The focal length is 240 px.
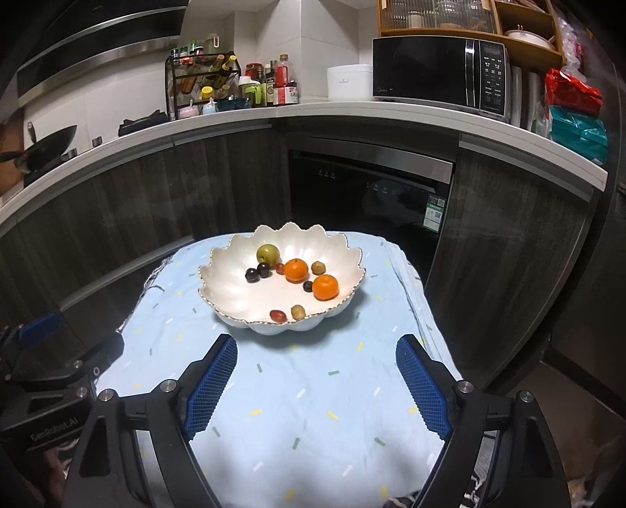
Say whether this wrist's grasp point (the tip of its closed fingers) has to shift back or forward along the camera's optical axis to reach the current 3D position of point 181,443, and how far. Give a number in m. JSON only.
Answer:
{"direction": "back", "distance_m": 0.083}

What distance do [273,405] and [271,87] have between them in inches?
41.47

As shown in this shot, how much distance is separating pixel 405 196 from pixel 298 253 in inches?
11.84

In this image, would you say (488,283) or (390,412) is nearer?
(390,412)

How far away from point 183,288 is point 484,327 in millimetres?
721

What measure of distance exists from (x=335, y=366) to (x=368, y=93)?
34.28 inches

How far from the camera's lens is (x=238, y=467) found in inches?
7.38

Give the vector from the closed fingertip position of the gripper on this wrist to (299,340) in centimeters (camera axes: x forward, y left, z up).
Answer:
(21.8, 2.7, -6.9)

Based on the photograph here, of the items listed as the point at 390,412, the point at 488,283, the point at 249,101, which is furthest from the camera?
the point at 249,101

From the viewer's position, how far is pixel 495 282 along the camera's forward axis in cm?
44.5

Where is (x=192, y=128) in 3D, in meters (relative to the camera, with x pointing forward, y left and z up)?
(0.551, 0.367, 0.417)

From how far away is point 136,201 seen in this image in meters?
0.55

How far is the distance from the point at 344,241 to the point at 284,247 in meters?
0.13

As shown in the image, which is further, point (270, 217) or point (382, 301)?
point (270, 217)

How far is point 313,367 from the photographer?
309mm

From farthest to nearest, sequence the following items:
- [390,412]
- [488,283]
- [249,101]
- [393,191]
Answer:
1. [249,101]
2. [393,191]
3. [488,283]
4. [390,412]

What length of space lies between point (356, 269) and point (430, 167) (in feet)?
0.99

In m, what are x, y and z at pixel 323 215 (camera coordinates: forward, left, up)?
(0.819, -0.024, 0.187)

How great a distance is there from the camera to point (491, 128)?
0.967ft

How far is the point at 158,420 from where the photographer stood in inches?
2.04

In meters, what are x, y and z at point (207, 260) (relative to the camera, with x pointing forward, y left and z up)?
(0.523, 0.257, 0.020)

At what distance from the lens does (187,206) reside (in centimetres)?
68.5

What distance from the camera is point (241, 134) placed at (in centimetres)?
69.0

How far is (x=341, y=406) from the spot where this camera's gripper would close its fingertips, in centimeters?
18.6

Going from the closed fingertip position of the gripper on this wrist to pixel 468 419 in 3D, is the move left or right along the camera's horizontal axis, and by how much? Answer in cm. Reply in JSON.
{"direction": "right", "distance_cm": 4.7}

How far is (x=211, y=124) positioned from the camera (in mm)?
584

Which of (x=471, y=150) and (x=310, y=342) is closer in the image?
(x=310, y=342)
